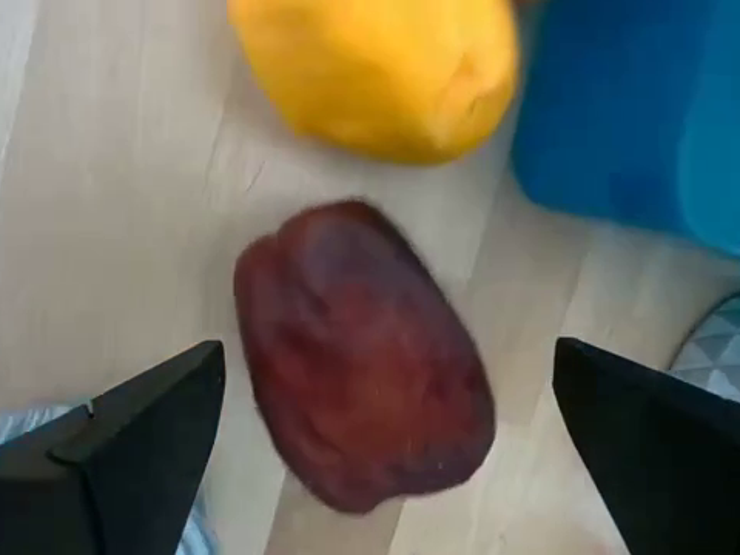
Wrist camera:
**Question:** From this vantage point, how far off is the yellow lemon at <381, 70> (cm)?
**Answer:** Estimated at 10.3 cm.

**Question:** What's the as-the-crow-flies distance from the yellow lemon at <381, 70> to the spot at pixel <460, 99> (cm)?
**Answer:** I get 1.9 cm.

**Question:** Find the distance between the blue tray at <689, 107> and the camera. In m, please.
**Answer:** The blue tray at <689, 107> sits about 0.113 m away.

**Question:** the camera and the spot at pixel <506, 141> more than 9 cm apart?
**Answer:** yes

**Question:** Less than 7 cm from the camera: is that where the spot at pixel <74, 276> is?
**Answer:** no

